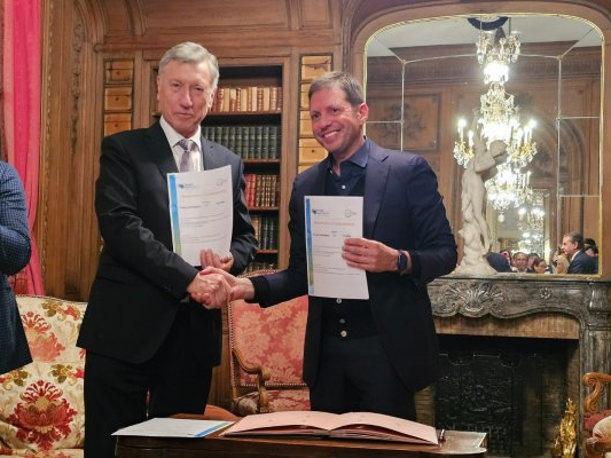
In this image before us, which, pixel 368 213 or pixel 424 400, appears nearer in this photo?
pixel 368 213

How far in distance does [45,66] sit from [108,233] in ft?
8.63

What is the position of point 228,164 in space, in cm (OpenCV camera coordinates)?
(-22, -18, 237)

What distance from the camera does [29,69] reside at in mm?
4175

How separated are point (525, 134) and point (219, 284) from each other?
146 inches

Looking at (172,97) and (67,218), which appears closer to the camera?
(172,97)

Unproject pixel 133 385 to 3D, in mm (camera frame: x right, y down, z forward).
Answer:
(-434, 395, 2107)

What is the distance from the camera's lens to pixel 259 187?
5.47 metres

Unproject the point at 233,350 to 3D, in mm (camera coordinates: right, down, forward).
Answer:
(-367, 621, 4244)

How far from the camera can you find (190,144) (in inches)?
89.5

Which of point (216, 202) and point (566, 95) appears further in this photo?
point (566, 95)

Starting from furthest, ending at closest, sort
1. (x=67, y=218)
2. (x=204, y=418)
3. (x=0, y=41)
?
(x=67, y=218)
(x=0, y=41)
(x=204, y=418)

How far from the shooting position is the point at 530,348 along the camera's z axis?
17.7ft

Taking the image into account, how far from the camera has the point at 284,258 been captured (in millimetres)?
5320

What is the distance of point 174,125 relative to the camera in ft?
7.29

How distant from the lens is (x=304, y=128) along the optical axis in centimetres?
536

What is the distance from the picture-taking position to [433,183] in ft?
7.30

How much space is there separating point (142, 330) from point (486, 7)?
4.03 meters

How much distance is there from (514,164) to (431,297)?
100cm

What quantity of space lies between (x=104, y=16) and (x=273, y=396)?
2944mm

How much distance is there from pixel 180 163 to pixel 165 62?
0.89 ft

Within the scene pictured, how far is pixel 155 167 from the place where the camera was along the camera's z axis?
85.7 inches

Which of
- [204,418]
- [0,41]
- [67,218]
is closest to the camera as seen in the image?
[204,418]
